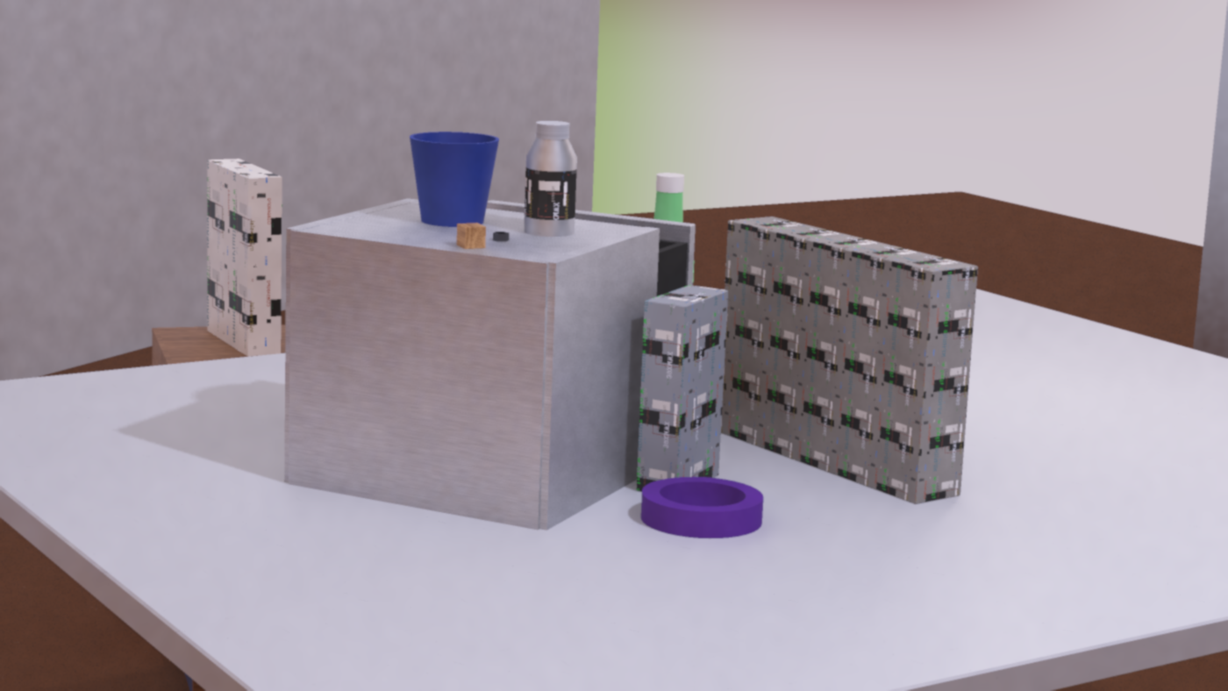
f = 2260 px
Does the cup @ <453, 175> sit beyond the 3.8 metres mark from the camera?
no
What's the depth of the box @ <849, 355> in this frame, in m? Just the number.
2.12
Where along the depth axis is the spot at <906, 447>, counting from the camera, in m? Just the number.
2.07
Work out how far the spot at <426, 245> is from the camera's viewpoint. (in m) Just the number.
1.95
